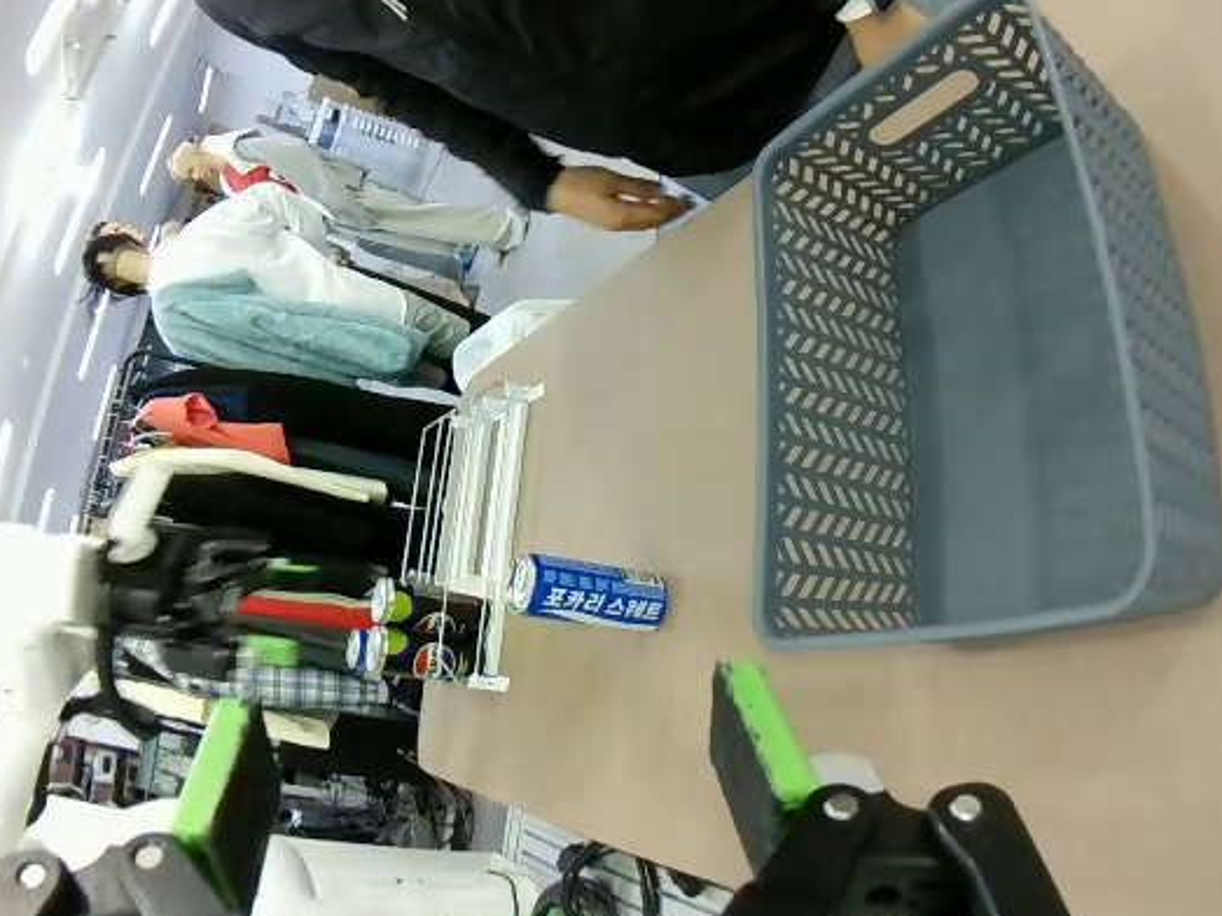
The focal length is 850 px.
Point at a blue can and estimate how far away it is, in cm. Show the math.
Position in the image: (592, 592)
Endpoints: (586, 622), (594, 562)
Size in pixels = √((594 − 586)² + (622 − 562)²) = 61 px
Physical size ≈ 5.3 cm
Depth = focal length × physical size ÷ size in pixels = 850 × 5.3 ÷ 61 = 73.9 cm
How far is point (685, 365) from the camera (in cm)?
79.3
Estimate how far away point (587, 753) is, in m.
0.77
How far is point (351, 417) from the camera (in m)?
1.69
